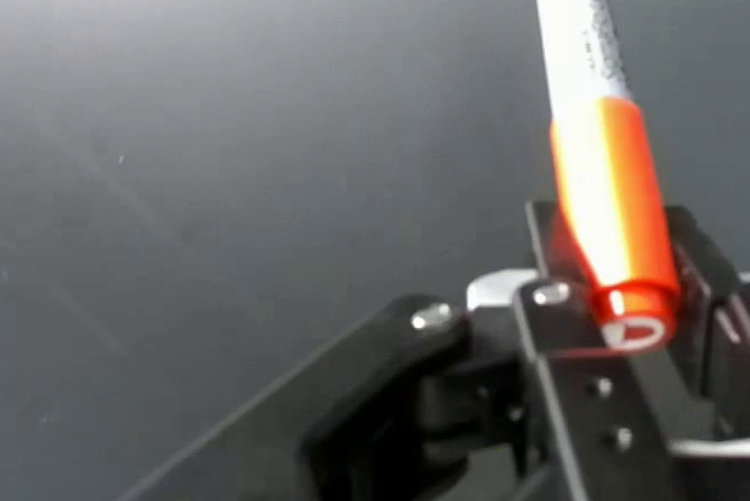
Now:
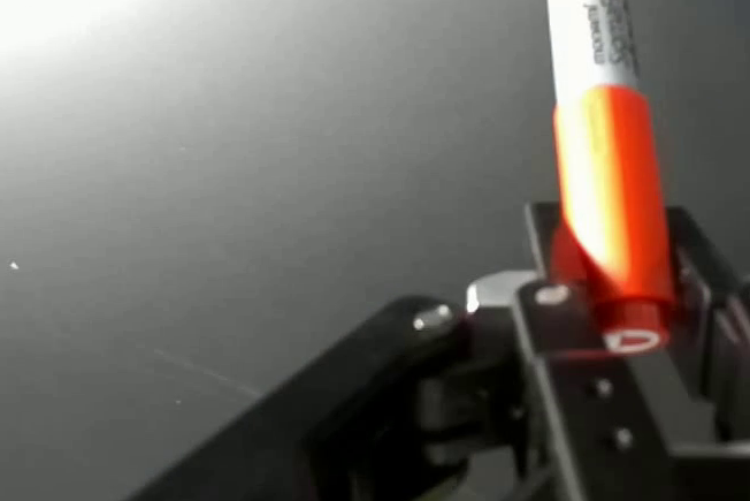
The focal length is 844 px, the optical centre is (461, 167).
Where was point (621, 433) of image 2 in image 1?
on the gripper
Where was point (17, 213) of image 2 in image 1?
out of view
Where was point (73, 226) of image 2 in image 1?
out of view
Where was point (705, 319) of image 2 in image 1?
on the gripper
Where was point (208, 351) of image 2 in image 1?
[30, 77]
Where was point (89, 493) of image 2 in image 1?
out of view
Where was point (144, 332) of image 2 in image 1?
out of view
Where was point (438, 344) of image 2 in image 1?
on the gripper
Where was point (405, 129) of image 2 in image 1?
out of view
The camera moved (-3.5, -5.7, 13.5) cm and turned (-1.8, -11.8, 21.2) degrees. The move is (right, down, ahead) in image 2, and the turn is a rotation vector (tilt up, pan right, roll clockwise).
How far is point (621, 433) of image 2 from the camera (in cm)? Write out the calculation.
In image 1: it moves with the camera, so can't triangulate
Depth ≈ 9.0 cm
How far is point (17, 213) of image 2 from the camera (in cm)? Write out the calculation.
In image 1: out of view, so can't triangulate
Depth ≈ 29.9 cm
